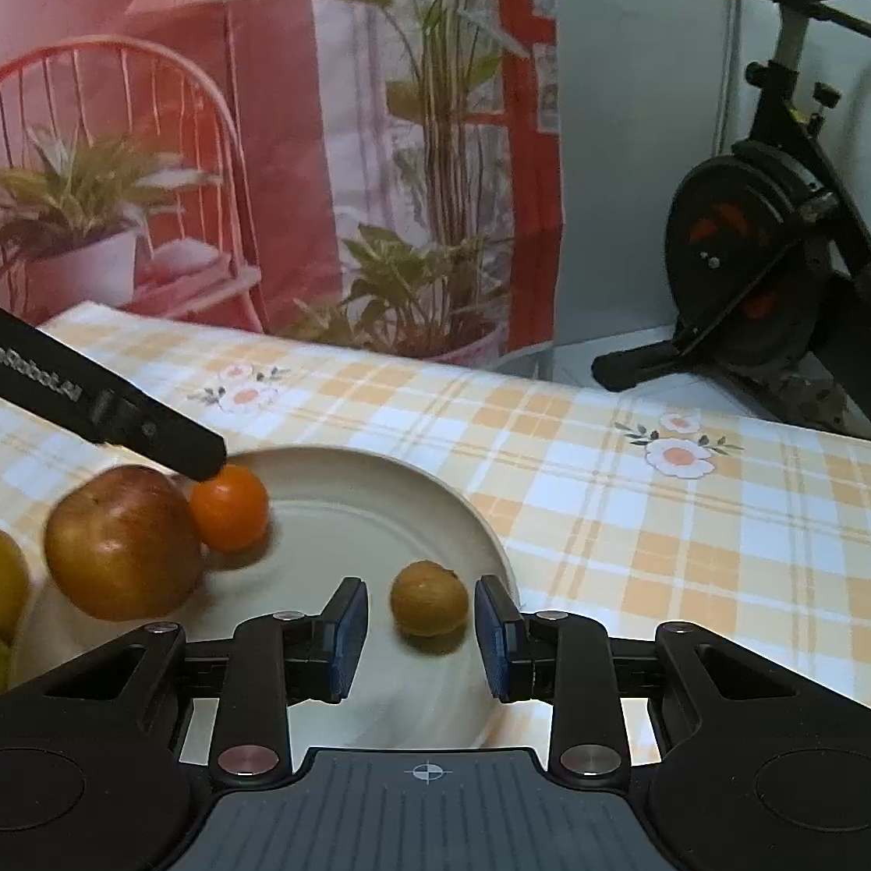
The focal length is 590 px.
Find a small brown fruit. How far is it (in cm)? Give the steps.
Position in the image: (427, 596)
Edge pixels: (426, 560), (432, 638)
Apparent size = √((432 − 426)² + (638 − 560)²) = 78 px
Actual size ≈ 2.8 cm
Distance from the camera = focal length × actual size ÷ apparent size = 590 × 2.8 ÷ 78 = 21.2 cm
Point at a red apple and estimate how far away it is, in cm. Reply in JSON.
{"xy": [120, 541], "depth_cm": 18.9}
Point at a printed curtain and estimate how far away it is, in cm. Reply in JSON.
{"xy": [212, 103], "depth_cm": 56.3}
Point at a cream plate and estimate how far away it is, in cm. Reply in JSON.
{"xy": [371, 477], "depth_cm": 26.1}
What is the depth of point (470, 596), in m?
0.213
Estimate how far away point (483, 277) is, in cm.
87.9
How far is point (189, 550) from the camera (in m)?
0.214
